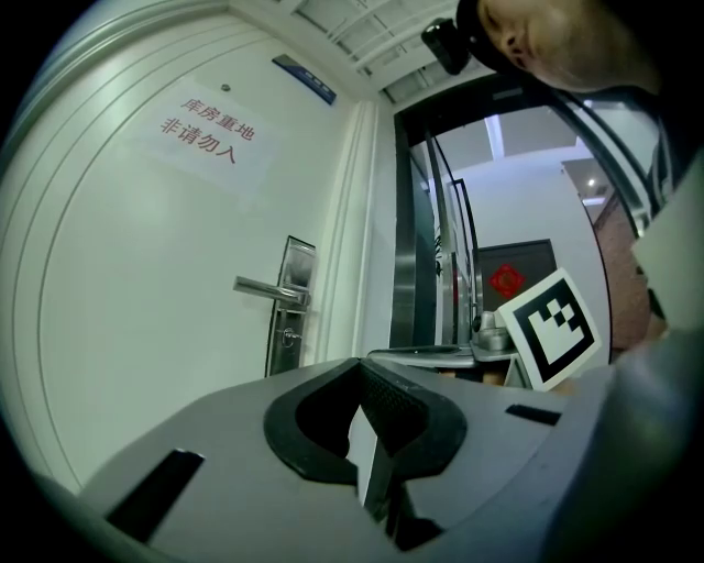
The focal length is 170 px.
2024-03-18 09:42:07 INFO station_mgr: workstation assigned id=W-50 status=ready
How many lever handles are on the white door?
Just one
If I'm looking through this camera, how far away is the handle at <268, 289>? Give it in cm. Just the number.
24.4
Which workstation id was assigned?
The assigned workstation id was W-50.
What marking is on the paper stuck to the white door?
It has two lines of red Chinese characters.
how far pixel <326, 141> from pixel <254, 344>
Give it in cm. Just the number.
60.7
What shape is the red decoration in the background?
A diamond
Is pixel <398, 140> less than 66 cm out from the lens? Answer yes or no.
No.
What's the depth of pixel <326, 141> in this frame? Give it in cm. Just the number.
44.4
